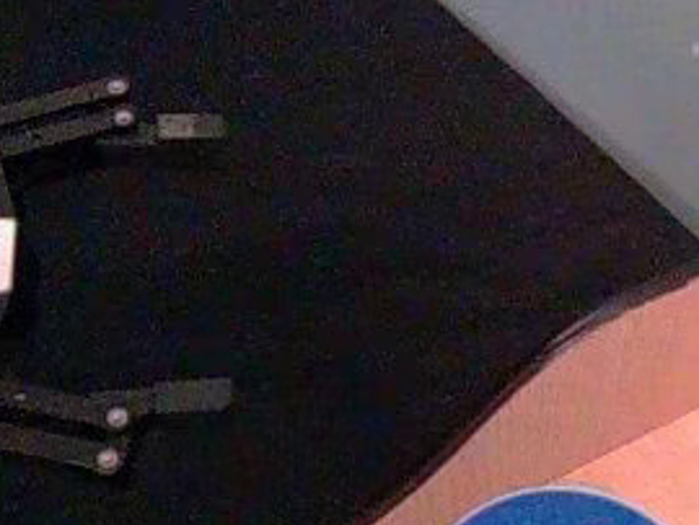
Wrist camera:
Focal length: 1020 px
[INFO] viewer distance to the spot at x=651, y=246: 17.5 inches
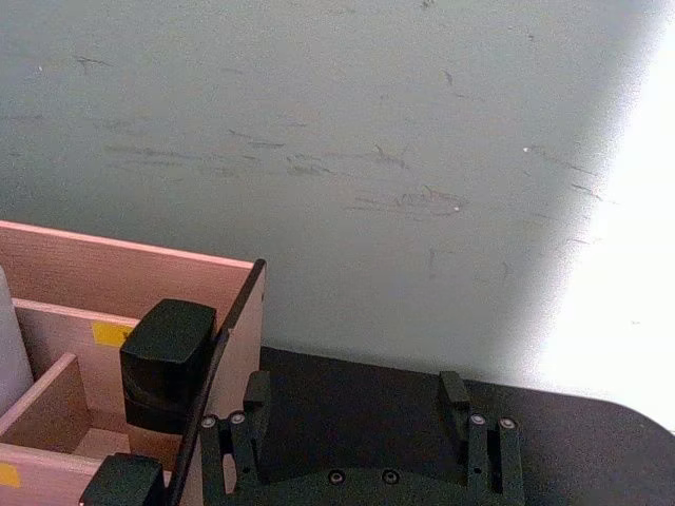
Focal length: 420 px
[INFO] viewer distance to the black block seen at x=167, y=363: 6.0 inches
